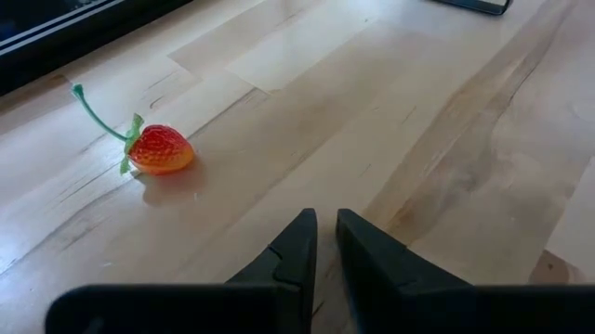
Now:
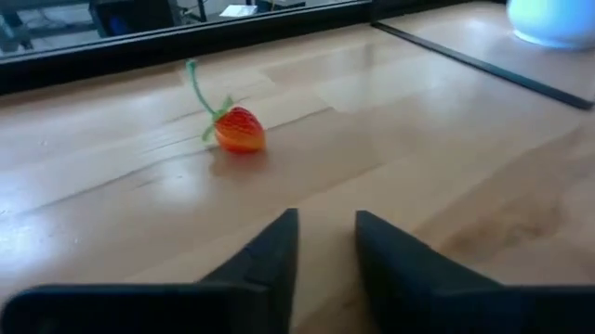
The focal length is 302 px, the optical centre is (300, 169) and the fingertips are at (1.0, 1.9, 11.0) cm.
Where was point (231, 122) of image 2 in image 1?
[146, 149]
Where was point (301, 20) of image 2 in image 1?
out of view
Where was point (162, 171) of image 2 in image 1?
[92, 217]
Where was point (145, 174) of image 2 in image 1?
[73, 227]
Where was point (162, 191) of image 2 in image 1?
[102, 239]
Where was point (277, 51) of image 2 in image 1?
[181, 24]
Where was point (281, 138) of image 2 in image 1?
[211, 141]
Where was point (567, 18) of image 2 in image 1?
out of view
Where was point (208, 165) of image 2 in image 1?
[141, 196]
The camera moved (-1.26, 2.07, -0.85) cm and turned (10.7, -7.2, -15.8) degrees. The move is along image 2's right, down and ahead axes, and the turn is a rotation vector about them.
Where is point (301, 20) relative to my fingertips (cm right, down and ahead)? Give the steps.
In image 1: out of view, so can't triangulate
Depth by eye: about 27.8 cm
Right of the camera = (x - centre x) * depth / focal length = (301 - 300) * 27.8 / 302 = 0.1 cm
Down from the camera = (y - centre y) * depth / focal length = (20 - 169) * 27.8 / 302 = -13.7 cm
From the fingertips = (right, down, depth) - fingertips = (0.1, -13.7, 27.8) - (1.0, 1.9, 11.0) = (-0.9, -15.6, 16.8) cm
Would closing now pinch that exact spot? no
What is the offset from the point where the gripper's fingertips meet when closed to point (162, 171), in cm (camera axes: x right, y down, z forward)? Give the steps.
In image 1: (92, 217)
Lens distortion: small
With the camera's turn undone = (92, 217) rotated by (-10.7, 7.2, 15.8) degrees = (126, 219)
Disparity in y = 219 - 171 = 48 px
Pixels from centre = 219 - 169 = 50 px
Depth = (focal length * move down - pixels from centre * move ahead) / disparity = (302 * 2.07 - 50 * (-0.85)) / 48 = (625.14 - (-42.5)) / 48 = 667.64 / 48 = 13.9 cm
Right of the camera = (x - centre x) * depth / focal length = (162 - 300) * 13.9 / 302 = -6.4 cm
Down from the camera = (y - centre y) * depth / focal length = (171 - 169) * 13.9 / 302 = 0.1 cm
From the fingertips = (right, down, depth) - fingertips = (-6.4, 0.1, 13.9) - (1.0, 1.9, 11.0) = (-7.4, -1.8, 2.9) cm
Would closing now pinch that exact spot? no
